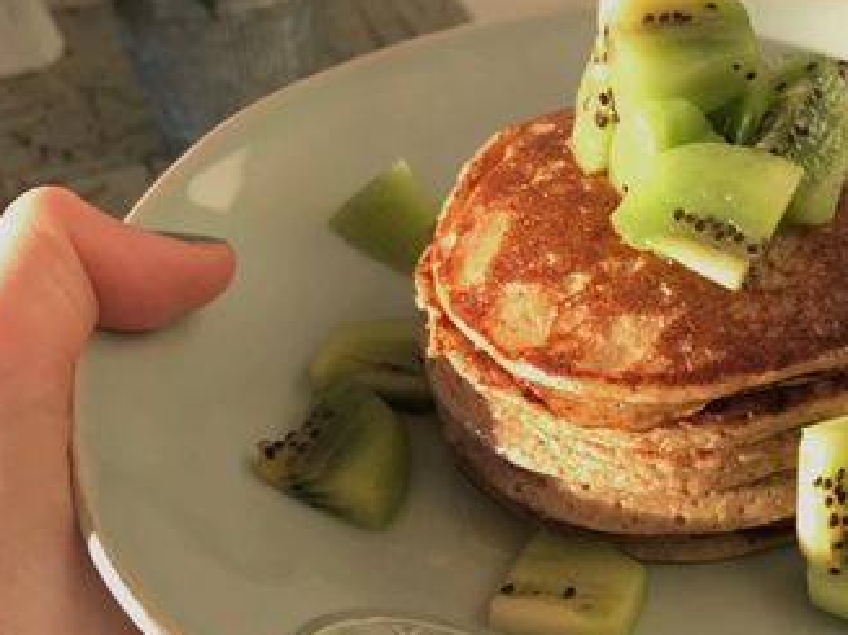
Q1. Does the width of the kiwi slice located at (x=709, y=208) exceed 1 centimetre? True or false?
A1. True

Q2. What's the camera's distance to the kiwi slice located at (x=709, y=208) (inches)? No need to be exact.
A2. 20 inches

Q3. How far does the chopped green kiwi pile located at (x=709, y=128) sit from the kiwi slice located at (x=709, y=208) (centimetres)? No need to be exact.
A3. 2 centimetres

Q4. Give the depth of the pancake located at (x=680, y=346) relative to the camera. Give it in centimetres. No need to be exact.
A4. 50 centimetres

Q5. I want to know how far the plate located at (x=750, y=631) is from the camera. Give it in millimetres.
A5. 498 millimetres

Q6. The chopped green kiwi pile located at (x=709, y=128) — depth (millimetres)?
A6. 512 millimetres

